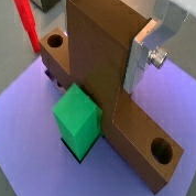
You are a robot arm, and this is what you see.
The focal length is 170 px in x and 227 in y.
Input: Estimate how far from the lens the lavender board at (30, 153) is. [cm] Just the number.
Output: 19.9
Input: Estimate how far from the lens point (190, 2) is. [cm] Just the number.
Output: 6.2
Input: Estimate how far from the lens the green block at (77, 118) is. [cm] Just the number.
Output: 15.7
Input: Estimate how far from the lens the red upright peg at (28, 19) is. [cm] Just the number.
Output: 27.3
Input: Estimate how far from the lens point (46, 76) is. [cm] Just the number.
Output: 24.1
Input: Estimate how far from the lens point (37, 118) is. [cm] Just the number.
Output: 21.6
